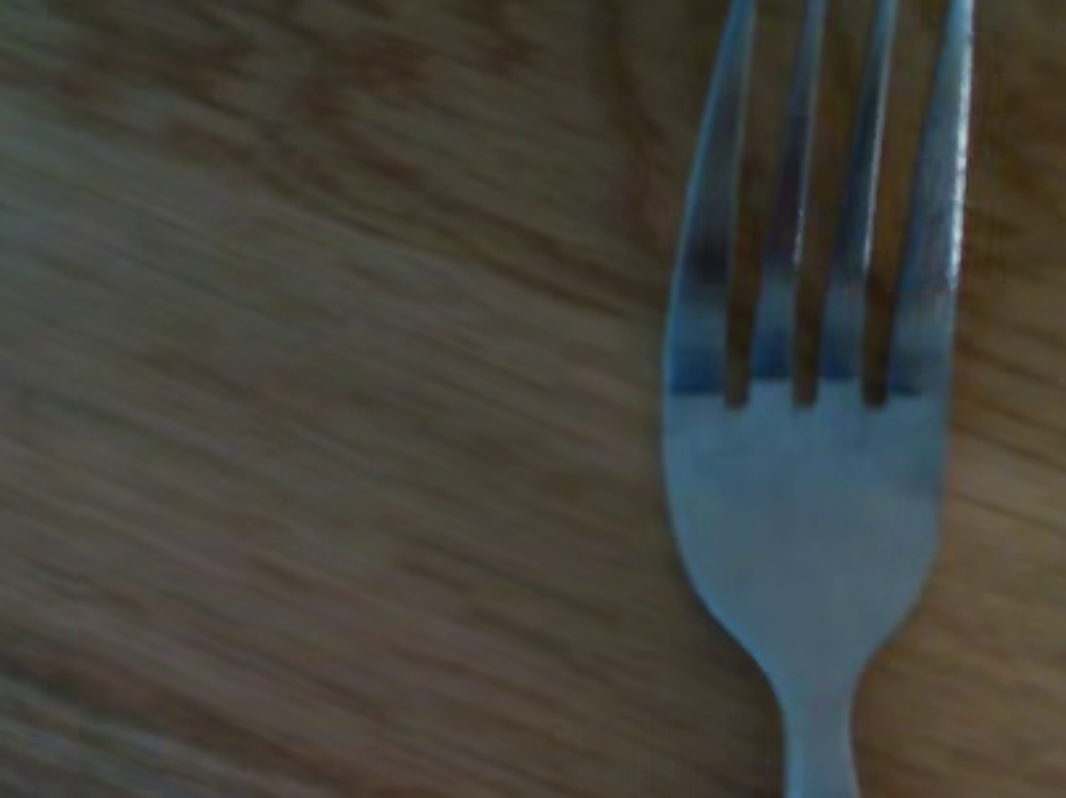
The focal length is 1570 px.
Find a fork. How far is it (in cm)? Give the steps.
Position in the image: (804, 506)
Opposite edges: (676, 528), (936, 547)
Size in pixels = sqrt((936 - 676)^2 + (547 - 528)^2) = 261 px
True size ≈ 2.6 cm
Depth = focal length * true size / size in pixels = 1570 * 2.6 / 261 = 15.6 cm
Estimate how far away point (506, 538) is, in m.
0.168
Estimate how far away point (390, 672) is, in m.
0.166
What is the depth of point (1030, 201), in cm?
17.4
